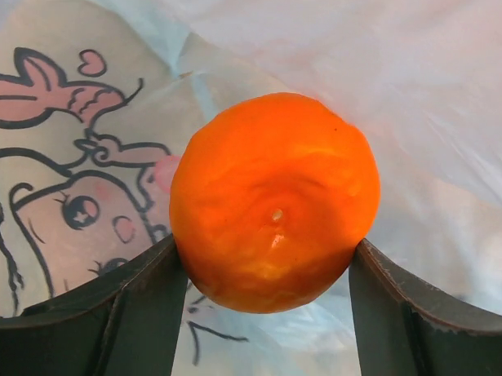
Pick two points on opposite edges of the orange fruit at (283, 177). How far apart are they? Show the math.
True size ≈ 7.5 cm
Edges: (211, 298), (326, 108)
Apparent size = sqrt((326 - 211)^2 + (298 - 108)^2) = 222 px
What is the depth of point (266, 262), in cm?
11.2
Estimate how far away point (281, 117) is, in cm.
10.9
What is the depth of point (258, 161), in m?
0.10
